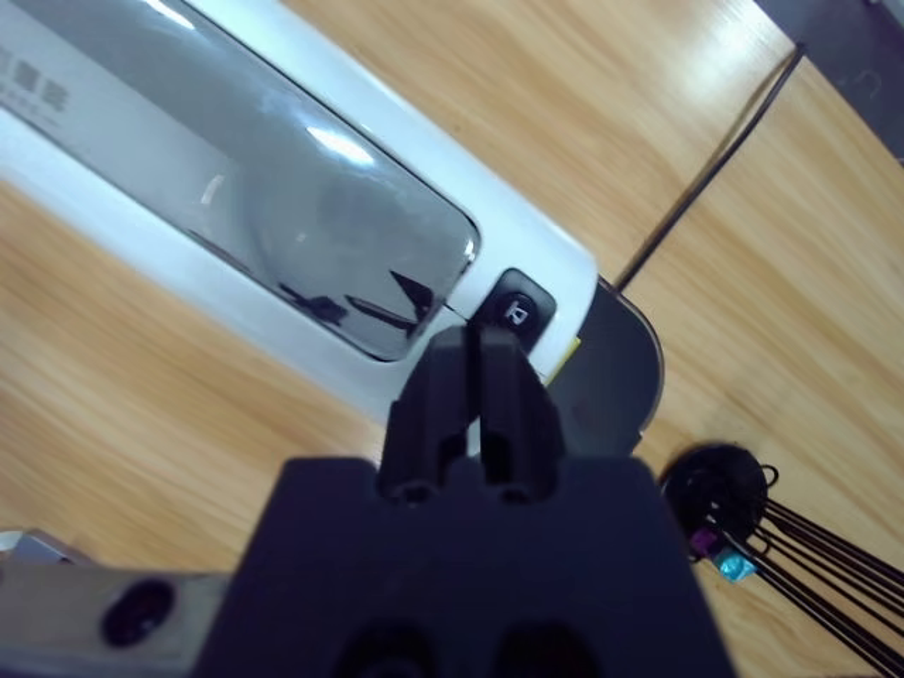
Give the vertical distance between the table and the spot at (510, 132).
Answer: About 0.000 meters.
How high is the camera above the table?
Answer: About 0.342 meters.
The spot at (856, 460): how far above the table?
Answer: About 0.000 meters.
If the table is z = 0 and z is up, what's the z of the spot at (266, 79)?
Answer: About 0.218 meters.
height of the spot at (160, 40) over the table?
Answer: About 0.219 meters.
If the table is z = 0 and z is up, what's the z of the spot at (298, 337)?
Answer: About 0.211 meters.
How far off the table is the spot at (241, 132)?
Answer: About 0.219 meters.
